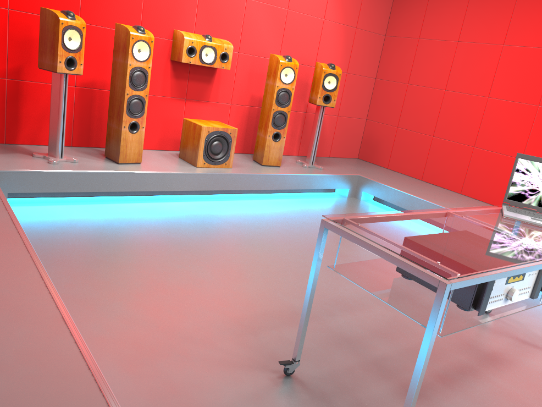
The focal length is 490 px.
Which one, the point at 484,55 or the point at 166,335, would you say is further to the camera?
the point at 484,55

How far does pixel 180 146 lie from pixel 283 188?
102 centimetres

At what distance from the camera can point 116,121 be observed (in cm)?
377

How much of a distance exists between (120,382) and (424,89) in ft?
15.3

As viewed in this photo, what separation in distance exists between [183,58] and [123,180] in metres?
1.26

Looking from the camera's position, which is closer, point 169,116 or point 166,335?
point 166,335

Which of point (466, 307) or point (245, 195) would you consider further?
point (245, 195)

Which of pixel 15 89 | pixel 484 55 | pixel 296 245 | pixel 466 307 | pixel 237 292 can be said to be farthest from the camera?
pixel 484 55

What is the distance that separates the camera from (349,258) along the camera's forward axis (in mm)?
3406

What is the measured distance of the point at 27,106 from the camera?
380cm

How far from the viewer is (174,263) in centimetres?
283

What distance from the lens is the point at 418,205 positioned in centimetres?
456

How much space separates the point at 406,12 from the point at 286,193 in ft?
8.55

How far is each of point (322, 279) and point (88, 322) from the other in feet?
4.63

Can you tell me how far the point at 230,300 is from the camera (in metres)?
2.52

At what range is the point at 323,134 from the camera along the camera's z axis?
5.73 m

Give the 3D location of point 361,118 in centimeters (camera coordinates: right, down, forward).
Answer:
(112, -105, 602)

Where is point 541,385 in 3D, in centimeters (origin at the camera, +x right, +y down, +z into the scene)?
(125, 84, 226)

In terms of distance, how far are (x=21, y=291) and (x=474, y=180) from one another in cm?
440

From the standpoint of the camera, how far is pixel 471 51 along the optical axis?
4.95 meters

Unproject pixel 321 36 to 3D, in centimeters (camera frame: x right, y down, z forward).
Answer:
(54, -181, 526)

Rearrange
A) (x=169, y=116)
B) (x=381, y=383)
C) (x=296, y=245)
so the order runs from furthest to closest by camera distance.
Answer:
(x=169, y=116), (x=296, y=245), (x=381, y=383)

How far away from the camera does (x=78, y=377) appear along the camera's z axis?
54.6 inches
